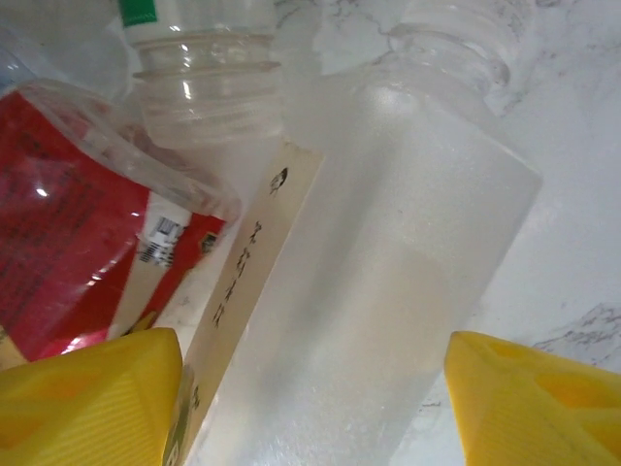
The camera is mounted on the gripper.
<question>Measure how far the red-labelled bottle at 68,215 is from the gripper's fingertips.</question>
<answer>About 6 centimeters straight-line.</answer>
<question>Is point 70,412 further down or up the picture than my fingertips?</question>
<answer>In the picture, point 70,412 appears further down.</answer>
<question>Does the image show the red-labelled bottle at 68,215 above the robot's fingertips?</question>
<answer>Yes.</answer>
